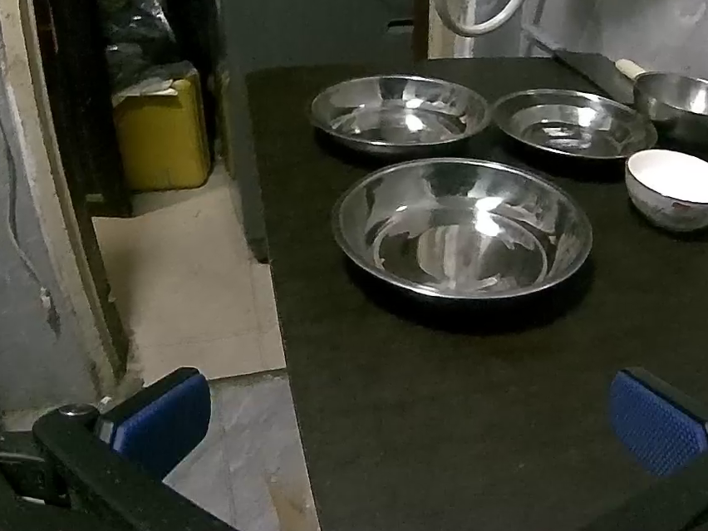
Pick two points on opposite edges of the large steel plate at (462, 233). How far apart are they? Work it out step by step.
Physical span ≈ 16.6 cm
Edges: (333, 210), (589, 253)
Apparent span = sqrt((589 - 333)^2 + (253 - 210)^2) = 260 px
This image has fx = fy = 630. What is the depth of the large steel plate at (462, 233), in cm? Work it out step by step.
Depth = focal length * physical span / apparent span = 630 * 16.6 / 260 = 40.2 cm
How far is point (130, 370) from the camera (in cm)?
127.5
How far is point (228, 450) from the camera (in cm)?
113.1
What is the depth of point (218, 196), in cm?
191.2
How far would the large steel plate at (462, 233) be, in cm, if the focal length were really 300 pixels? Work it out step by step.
Depth = focal length * physical span / apparent span = 300 * 16.6 / 260 = 19.2 cm
